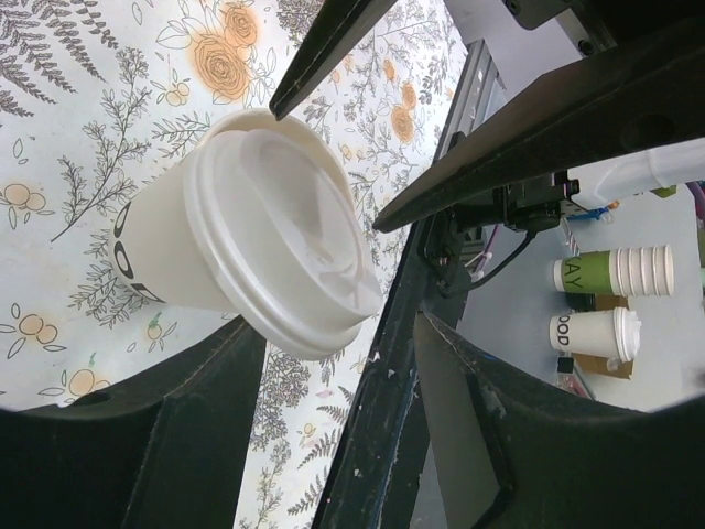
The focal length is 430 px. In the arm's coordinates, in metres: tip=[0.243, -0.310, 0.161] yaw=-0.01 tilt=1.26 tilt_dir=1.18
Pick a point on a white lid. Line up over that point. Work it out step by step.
White lid: pixel (278, 234)
Spot straight below the gripper: (339, 320)
Gap right in the image ≈ -0.036 m
Gap up in the image ≈ 0.021 m
Image right, in the arm's axes = (cos(yaw), sin(yaw)) = (cos(-0.01), sin(-0.01)) = (1.000, -0.010)
Image up, in the arm's axes = (-sin(yaw), cos(yaw)) = (0.010, 1.000)
Move = gap right · image right + gap up · image up = -0.036 · (1.000, -0.010) + 0.021 · (0.010, 1.000) = (-0.036, 0.021) m
Target = tip + move = (0.243, -0.310) + (-0.036, 0.021) = (0.207, -0.289) m
Length of the move = √((-0.036)² + 0.021²) = 0.042 m
Lined up to begin with (within 0.02 m)? 0.042 ≥ 0.02, so no
